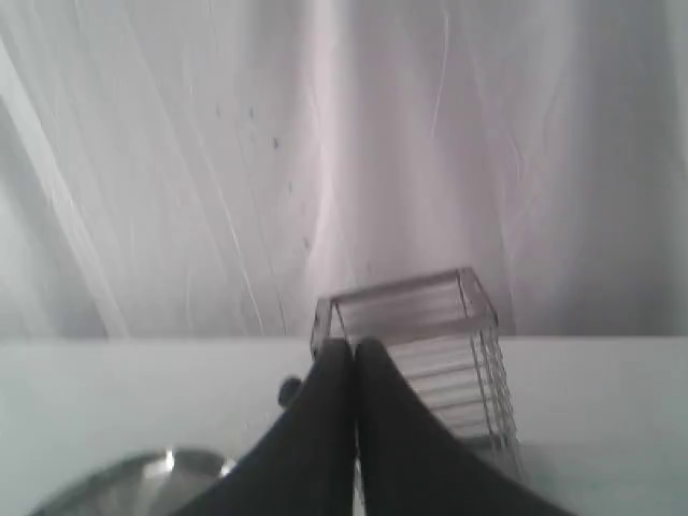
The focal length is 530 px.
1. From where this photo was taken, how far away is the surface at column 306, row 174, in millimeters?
839 mm
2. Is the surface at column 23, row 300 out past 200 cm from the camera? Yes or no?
no
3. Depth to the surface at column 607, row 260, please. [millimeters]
752 mm
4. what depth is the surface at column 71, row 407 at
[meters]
0.761 m
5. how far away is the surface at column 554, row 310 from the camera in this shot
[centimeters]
79.8 cm
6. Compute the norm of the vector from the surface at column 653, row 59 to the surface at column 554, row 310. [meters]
0.363 m
